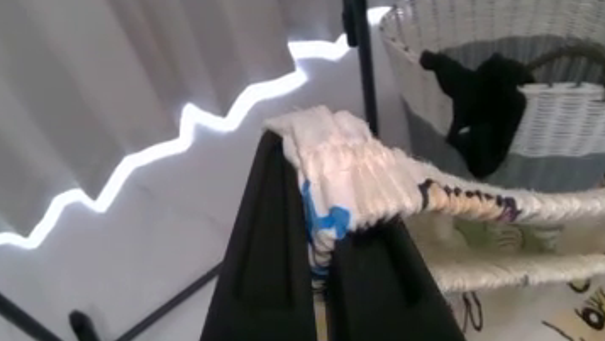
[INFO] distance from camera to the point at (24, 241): 128 cm
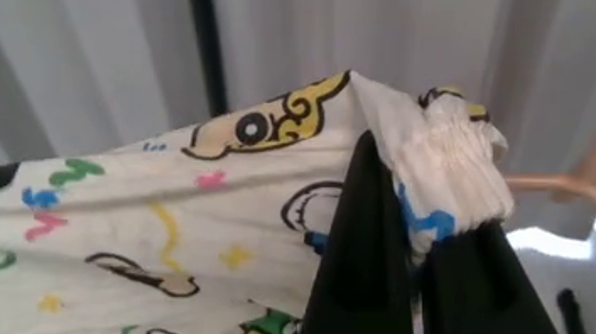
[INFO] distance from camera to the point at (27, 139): 126 cm
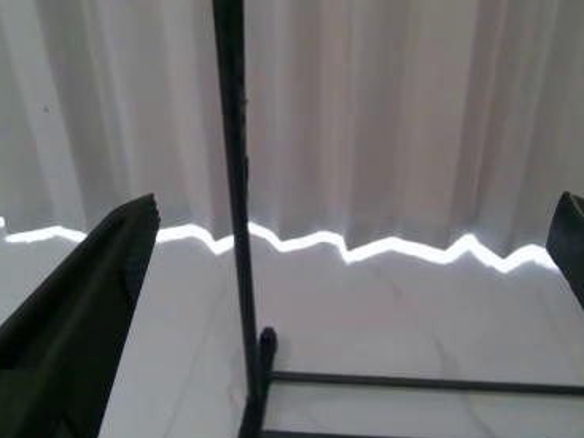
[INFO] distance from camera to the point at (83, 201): 135 cm
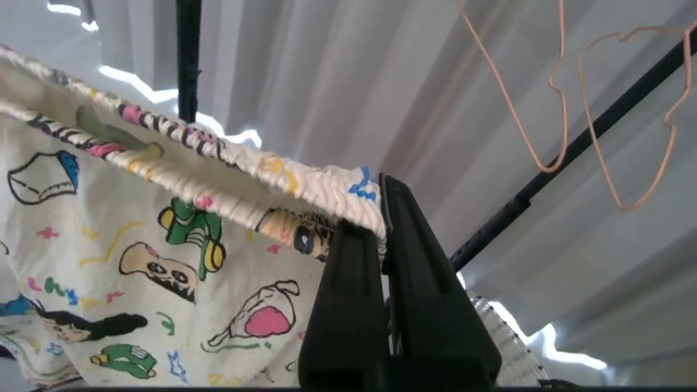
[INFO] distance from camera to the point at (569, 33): 80 cm
